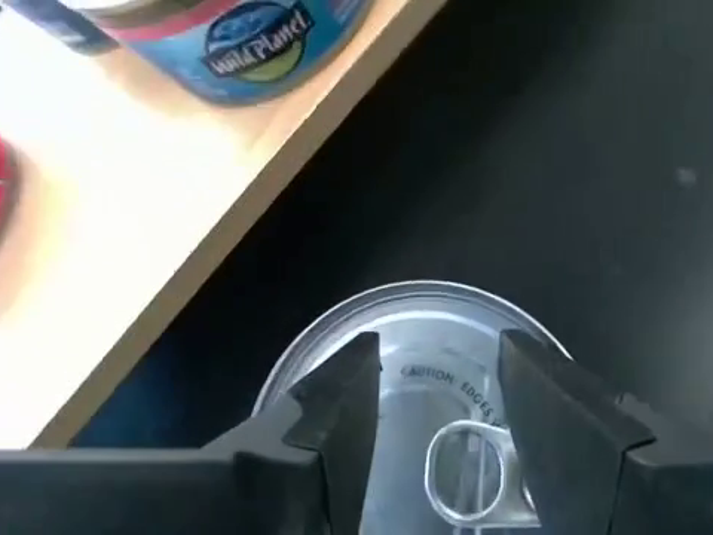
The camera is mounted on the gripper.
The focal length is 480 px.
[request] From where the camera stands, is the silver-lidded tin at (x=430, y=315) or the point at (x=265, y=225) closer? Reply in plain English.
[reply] The closer one is the silver-lidded tin at (x=430, y=315).
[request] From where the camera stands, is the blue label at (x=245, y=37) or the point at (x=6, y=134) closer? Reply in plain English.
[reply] The closer one is the blue label at (x=245, y=37).
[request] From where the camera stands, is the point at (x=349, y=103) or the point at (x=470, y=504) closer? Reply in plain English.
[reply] The closer one is the point at (x=470, y=504).
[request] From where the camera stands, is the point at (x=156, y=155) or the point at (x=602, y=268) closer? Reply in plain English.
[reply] The closer one is the point at (x=602, y=268).
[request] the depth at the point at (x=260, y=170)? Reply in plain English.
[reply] It's 13.6cm away.
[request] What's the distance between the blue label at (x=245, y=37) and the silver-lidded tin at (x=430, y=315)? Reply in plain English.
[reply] 8.8cm or so.
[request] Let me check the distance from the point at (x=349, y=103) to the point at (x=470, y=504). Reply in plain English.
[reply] Estimated: 11.2cm.
